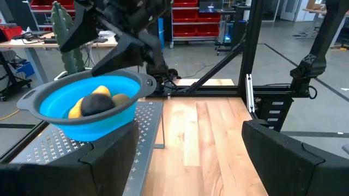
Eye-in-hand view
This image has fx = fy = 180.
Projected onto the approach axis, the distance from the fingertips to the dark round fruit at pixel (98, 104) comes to 18.0 cm.
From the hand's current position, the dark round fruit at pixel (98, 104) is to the left.
